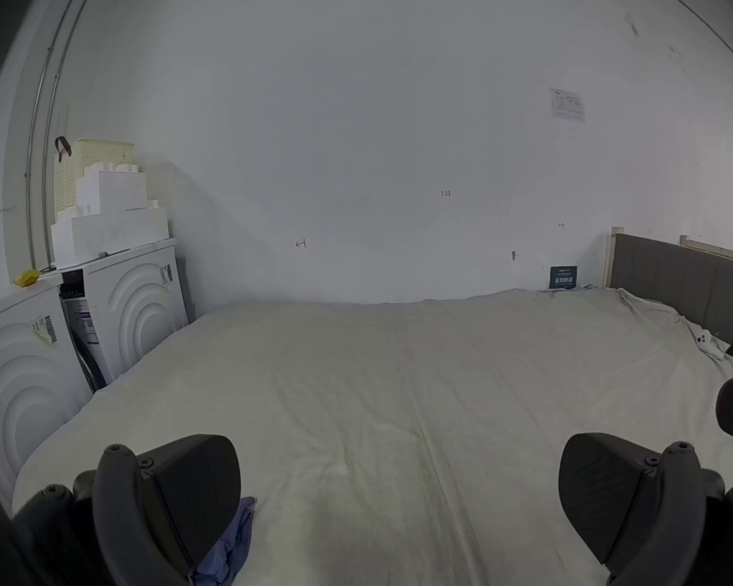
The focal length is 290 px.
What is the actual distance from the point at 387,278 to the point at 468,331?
511mm

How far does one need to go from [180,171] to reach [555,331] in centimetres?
173.9

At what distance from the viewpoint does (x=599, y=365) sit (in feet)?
1.937

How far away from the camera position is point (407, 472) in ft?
1.340

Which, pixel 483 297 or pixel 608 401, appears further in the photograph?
pixel 483 297

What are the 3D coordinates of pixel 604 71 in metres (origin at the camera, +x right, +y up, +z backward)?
(1.293, 1.277, -0.939)

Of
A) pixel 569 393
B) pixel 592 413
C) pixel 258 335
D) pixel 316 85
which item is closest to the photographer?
pixel 592 413

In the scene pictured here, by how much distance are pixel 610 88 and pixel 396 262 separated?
5.303 feet

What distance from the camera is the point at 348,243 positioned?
1.271m

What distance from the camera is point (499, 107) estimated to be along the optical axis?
1.076 metres

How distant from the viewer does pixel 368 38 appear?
100.5 centimetres

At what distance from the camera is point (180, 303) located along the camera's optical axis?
3.952 ft

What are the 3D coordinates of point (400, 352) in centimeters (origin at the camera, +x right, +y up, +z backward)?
(9.2, -16.4, -79.8)

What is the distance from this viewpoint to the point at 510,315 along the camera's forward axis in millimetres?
988

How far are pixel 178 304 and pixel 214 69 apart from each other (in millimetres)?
1143

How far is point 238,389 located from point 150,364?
0.364 meters

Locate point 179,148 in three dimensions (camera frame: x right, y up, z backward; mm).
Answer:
(-943, 700, -1158)

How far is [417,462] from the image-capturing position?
1.397 feet

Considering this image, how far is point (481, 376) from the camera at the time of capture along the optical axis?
0.647m

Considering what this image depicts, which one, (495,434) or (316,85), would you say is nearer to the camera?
(495,434)

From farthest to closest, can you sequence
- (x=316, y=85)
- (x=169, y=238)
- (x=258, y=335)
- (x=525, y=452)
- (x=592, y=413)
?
(x=169, y=238), (x=316, y=85), (x=258, y=335), (x=592, y=413), (x=525, y=452)

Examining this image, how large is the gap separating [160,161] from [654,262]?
2397 mm

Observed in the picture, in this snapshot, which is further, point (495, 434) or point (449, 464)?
point (495, 434)
